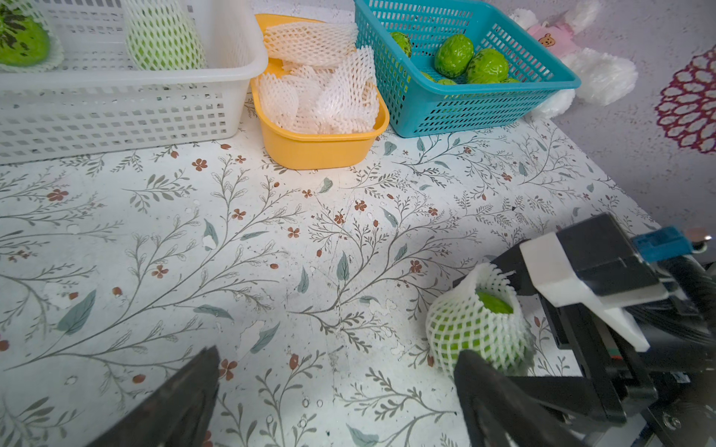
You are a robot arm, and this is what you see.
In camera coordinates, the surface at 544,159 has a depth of 465 millimeters.
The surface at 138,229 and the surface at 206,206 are 61 millimeters apart.
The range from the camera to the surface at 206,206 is 266 millimeters.
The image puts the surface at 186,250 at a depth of 240 millimeters.
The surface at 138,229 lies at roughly 239 millimeters from the camera.
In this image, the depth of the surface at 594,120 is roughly 533 millimeters.
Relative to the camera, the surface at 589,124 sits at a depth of 541 millimeters.
